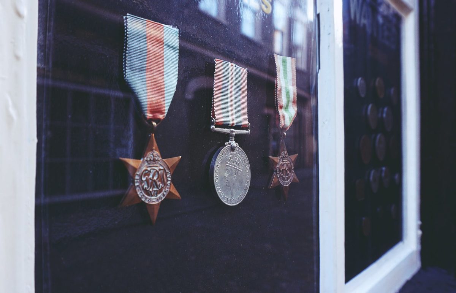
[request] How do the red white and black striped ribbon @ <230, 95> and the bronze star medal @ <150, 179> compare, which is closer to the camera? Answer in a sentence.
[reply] The bronze star medal is in front.
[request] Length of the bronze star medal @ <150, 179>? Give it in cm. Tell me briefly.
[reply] 4cm.
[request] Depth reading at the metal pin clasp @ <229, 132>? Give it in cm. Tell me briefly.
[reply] Around 25cm.
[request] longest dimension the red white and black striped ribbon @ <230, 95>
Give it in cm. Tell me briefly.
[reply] around 4cm
